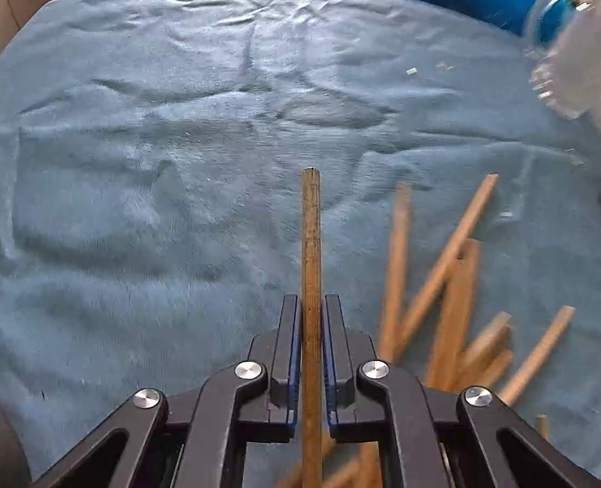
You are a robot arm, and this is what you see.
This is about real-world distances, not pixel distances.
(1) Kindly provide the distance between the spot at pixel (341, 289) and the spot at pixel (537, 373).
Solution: Roughly 141mm
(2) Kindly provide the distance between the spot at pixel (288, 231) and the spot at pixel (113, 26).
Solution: Roughly 255mm
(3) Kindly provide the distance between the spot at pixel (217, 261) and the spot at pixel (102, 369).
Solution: Roughly 81mm
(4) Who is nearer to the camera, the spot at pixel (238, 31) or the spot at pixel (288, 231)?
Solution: The spot at pixel (288, 231)
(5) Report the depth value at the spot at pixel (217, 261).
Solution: Roughly 159mm
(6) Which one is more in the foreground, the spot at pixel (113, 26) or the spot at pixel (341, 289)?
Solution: The spot at pixel (341, 289)
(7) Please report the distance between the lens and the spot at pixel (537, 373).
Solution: Roughly 157mm
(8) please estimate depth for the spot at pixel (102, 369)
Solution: Roughly 131mm
